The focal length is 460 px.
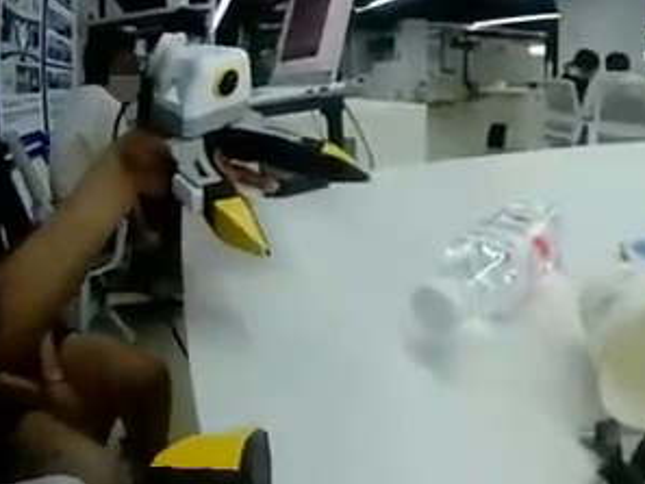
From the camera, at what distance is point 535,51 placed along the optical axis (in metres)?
4.378

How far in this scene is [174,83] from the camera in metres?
0.336

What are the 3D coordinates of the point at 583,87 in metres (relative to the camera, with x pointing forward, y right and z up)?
(2.995, 1.953, 1.228)

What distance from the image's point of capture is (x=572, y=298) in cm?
29.4

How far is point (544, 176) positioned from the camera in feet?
2.139

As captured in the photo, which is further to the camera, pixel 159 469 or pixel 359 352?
pixel 359 352

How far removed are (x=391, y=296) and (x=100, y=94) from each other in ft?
5.079

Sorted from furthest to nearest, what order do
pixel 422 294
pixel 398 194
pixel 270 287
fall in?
pixel 398 194
pixel 270 287
pixel 422 294

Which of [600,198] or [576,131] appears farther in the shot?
[576,131]

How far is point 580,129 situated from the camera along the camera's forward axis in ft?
9.547

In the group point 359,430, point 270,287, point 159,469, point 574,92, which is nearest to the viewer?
point 159,469

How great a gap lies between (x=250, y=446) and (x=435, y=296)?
0.171 m

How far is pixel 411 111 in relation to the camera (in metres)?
2.159

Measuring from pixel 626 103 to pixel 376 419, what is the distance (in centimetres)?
363.9

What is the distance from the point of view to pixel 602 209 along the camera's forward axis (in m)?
0.476

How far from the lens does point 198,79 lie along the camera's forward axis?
32.7cm

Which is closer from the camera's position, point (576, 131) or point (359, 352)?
point (359, 352)

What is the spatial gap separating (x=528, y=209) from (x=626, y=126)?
11.124 feet

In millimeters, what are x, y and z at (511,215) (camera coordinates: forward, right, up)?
(311, 136, 19)

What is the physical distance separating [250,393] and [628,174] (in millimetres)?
701

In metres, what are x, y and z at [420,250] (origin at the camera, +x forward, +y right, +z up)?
(0.418, 0.090, -0.008)

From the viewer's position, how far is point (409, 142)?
2.211m

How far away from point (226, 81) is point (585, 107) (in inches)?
134.57
